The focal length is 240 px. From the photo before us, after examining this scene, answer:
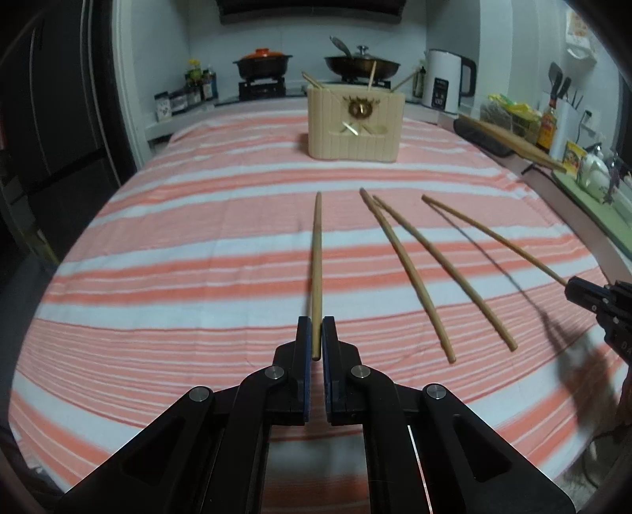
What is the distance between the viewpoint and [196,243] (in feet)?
0.778

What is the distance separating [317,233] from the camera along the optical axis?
0.775 feet

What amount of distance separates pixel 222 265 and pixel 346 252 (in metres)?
0.116

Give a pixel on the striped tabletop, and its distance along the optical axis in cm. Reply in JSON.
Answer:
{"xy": [177, 245], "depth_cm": 23.7}

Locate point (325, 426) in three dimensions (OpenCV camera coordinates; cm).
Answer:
(0.7, 9.6, 11.9)

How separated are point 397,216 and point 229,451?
264 millimetres

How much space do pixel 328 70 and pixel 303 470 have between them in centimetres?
142.7

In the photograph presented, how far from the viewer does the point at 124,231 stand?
262 millimetres

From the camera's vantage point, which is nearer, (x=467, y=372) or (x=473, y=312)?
(x=467, y=372)

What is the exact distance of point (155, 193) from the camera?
0.327 metres

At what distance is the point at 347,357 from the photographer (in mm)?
87

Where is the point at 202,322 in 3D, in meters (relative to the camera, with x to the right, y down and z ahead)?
(-0.086, 0.047, 0.171)

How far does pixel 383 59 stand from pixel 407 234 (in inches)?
34.85

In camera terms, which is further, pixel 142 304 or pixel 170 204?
pixel 170 204

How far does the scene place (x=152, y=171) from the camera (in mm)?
414

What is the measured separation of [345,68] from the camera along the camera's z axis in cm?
73.0

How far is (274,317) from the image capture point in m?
0.175

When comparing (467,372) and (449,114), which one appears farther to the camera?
(449,114)
